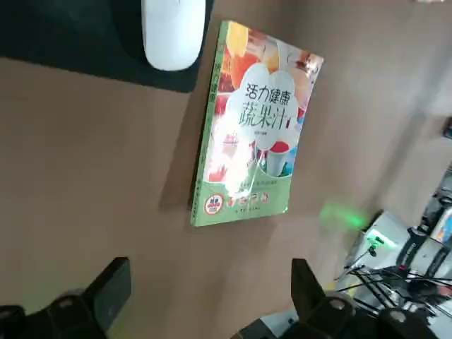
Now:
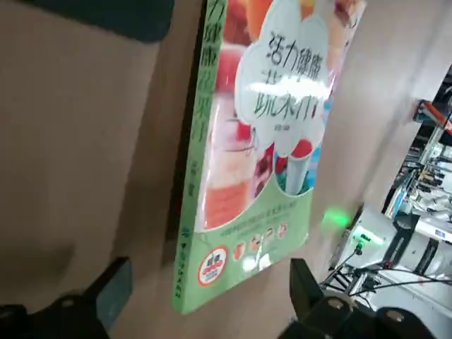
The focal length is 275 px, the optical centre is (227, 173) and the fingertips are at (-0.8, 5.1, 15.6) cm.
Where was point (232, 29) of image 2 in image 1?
[223, 86]
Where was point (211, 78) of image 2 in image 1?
[212, 107]
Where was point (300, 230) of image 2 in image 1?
[281, 202]
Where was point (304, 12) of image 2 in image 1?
[271, 70]
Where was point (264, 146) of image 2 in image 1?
[247, 142]
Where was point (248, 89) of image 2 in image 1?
[234, 112]
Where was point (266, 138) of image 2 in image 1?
[248, 138]
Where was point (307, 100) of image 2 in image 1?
[280, 117]
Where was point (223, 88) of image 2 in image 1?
[218, 112]
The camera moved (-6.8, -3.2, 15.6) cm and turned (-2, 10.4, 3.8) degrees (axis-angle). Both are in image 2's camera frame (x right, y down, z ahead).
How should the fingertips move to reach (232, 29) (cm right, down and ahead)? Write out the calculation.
In image 1: (223, 86)
Lens distortion: small
Corrected for the turn = (223, 86) rotated by (2, -10.4, -3.8) degrees = (166, 75)
Parallax in x = 166 - 232 = -66 px
Pixels from centre = 166 - 227 = -61 px
Depth = (focal length * move right - pixels from centre * move ahead) / parallax = (275 * (-6.8) - (-61) * 15.6) / (-66) = (-1870 - (-951.6)) / (-66) = -918.4 / (-66) = 13.9 cm
Right of the camera = (x - centre x) * depth / focal length = (232 - 227) * 13.9 / 275 = 0.3 cm
Down from the camera = (y - centre y) * depth / focal length = (29 - 173) * 13.9 / 275 = -7.3 cm
Offset = (right, down, depth) - fingertips = (0.3, -7.3, 13.9) - (-0.8, 5.1, 15.6) = (1.1, -12.4, -1.7) cm
If I closed now, would that point be between the fingertips? no
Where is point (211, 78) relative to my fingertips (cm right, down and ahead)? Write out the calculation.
In image 1: (212, 107)
Lens distortion: small
Corrected for the turn = (212, 107) rotated by (2, -10.4, -3.8) degrees = (156, 98)
Parallax in x = 156 - 211 = -55 px
Pixels from centre = 156 - 227 = -71 px
Depth = (focal length * move right - pixels from centre * move ahead) / parallax = (275 * (-6.8) - (-71) * 15.6) / (-55) = (-1870 - (-1107.6)) / (-55) = -762.4 / (-55) = 13.9 cm
Right of the camera = (x - centre x) * depth / focal length = (211 - 227) * 13.9 / 275 = -0.8 cm
Down from the camera = (y - centre y) * depth / focal length = (78 - 173) * 13.9 / 275 = -4.8 cm
Offset = (right, down, depth) - fingertips = (-0.8, -4.8, 13.9) - (-0.8, 5.1, 15.6) = (0.0, -9.9, -1.7) cm
If I closed now, would that point be between the fingertips? no
